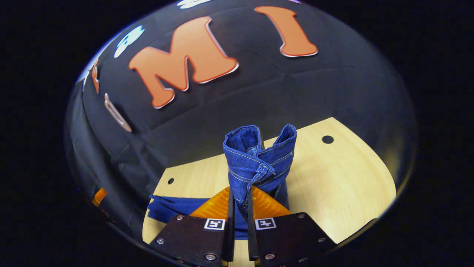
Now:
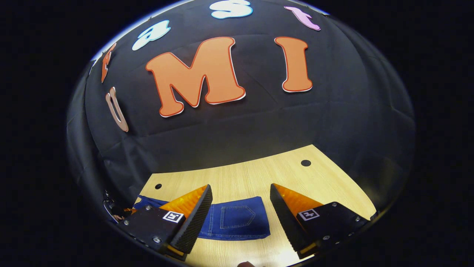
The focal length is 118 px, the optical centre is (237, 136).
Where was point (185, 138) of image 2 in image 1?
[186, 126]
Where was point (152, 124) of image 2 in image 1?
[151, 119]
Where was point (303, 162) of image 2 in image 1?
[324, 139]
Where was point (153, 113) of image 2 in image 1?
[148, 107]
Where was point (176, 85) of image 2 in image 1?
[160, 73]
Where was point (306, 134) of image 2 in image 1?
[323, 105]
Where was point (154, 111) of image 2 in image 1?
[149, 105]
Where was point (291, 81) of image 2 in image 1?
[291, 45]
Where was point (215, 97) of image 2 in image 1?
[204, 75]
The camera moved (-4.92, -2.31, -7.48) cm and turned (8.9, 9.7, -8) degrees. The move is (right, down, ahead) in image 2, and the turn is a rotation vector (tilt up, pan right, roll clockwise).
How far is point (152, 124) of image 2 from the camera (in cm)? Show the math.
Same point in image 1: (151, 119)
Lens distortion: too large to triangulate
Depth by eye: about 42.5 cm
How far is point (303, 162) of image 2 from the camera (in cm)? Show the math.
Same point in image 1: (324, 139)
Lens distortion: too large to triangulate
Depth by eye: about 54.0 cm
